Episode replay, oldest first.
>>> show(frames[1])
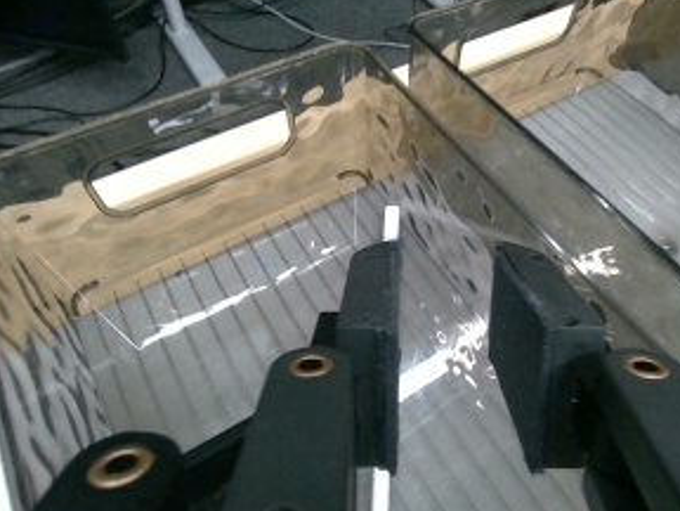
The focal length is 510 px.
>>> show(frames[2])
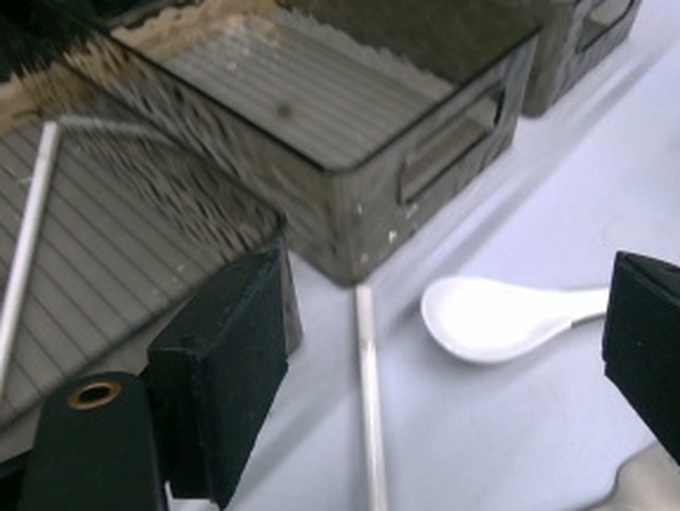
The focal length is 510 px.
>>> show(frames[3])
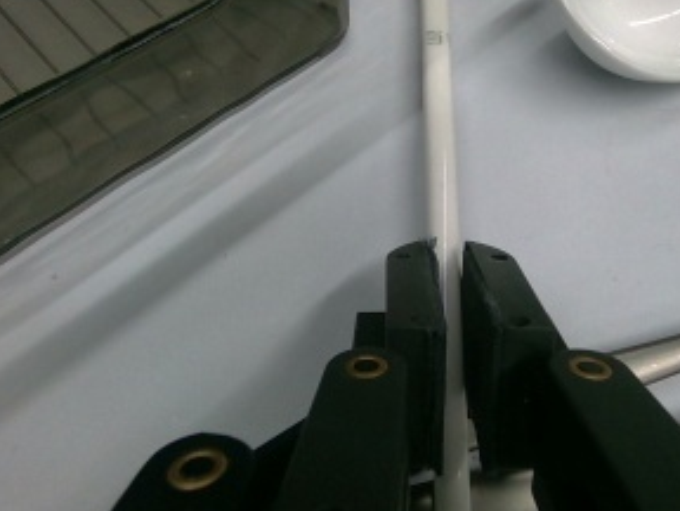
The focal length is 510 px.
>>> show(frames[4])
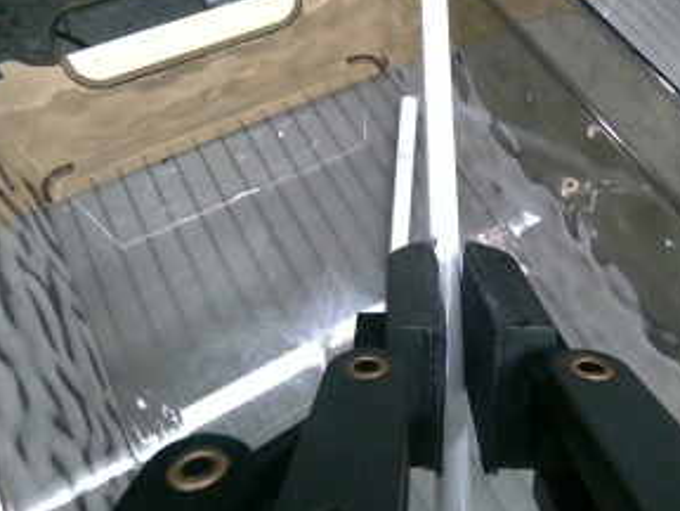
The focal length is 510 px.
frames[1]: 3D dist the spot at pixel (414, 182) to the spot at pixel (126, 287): 0.14 m.
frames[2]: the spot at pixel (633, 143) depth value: 0.30 m.
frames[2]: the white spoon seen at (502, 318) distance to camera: 0.23 m.
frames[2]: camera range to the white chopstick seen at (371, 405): 0.21 m.
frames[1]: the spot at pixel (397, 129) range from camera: 0.22 m.
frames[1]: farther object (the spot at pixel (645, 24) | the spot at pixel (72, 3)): The spot at pixel (72, 3).
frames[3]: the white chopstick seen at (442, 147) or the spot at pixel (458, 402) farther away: The white chopstick seen at (442, 147).
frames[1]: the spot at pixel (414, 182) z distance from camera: 0.22 m.
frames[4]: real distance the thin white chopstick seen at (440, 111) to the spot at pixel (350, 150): 0.10 m.
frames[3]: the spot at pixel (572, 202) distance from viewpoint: 0.12 m.
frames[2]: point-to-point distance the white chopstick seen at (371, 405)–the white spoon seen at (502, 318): 0.07 m.
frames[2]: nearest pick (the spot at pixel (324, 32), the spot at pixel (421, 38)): The spot at pixel (421, 38).
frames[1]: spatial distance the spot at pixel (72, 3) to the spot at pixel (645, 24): 1.26 m.
